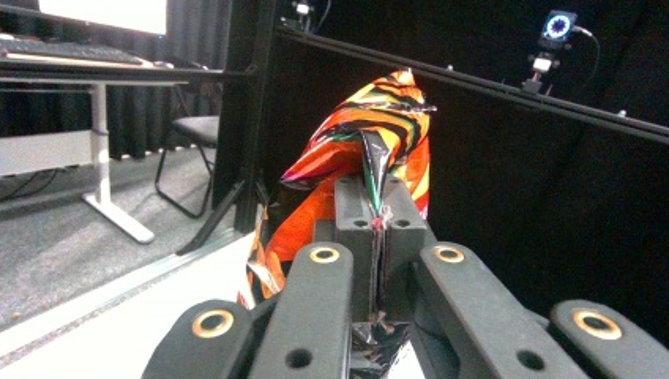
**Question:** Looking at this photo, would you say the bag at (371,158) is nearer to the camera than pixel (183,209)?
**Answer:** yep

